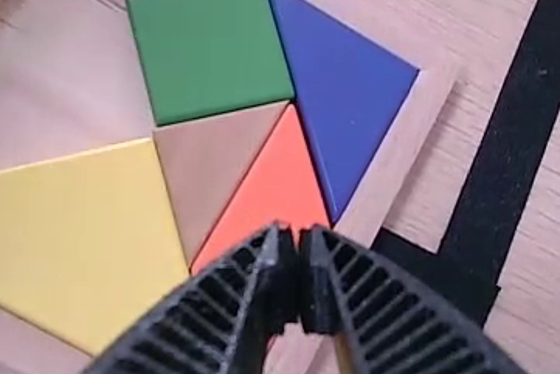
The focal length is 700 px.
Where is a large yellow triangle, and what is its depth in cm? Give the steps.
Position in the image: (34, 232)
Edge pixels: (7, 169), (43, 330)
Apparent size = √((43 − 7)² + (330 − 169)²) = 165 px
Actual size ≈ 3.7 cm
Depth = focal length × actual size ÷ apparent size = 700 × 3.7 ÷ 165 = 15.7 cm
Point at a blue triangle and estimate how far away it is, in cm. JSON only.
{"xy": [337, 84], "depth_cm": 18.6}
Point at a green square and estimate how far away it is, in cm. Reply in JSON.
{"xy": [210, 47], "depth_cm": 18.0}
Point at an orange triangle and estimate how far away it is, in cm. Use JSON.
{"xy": [272, 197], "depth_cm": 17.3}
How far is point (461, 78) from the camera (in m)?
0.203
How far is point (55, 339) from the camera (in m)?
0.157
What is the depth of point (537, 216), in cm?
19.7
